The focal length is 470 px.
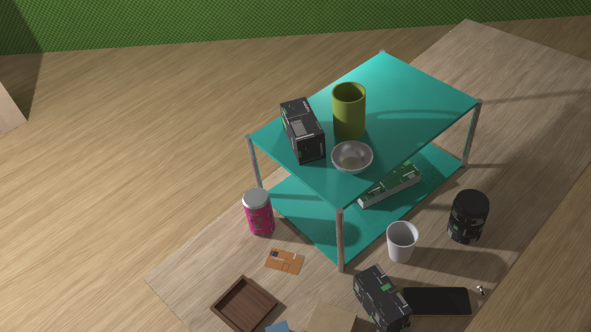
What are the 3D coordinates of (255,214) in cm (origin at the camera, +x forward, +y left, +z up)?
(112.0, 9.4, -11.4)

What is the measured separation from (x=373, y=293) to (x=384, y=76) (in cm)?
55.0

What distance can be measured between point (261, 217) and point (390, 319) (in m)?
0.378

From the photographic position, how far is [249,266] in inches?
44.82

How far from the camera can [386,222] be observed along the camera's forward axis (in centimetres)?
117.5

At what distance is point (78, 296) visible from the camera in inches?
77.20

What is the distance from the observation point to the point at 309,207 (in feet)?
4.029

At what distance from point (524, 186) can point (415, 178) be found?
0.912 ft

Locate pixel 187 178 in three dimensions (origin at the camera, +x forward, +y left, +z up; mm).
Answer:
(2355, 535, -61)

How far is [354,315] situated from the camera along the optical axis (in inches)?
39.65

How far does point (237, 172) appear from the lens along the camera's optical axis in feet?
7.714

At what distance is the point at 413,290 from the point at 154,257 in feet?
4.382

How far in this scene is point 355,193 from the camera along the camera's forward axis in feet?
3.162

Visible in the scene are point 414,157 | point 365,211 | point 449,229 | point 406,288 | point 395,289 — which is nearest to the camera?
point 395,289

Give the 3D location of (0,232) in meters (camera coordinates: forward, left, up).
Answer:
(2.229, 1.383, -0.314)

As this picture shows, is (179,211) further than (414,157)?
Yes

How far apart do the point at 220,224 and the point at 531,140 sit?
89.0cm

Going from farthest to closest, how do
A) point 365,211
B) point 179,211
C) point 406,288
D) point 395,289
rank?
point 179,211, point 365,211, point 406,288, point 395,289

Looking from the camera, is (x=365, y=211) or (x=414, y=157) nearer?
(x=365, y=211)

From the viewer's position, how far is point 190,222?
2.168 m

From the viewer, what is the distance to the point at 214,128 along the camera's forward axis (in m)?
2.588

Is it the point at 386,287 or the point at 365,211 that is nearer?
the point at 386,287

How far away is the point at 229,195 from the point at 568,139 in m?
1.441
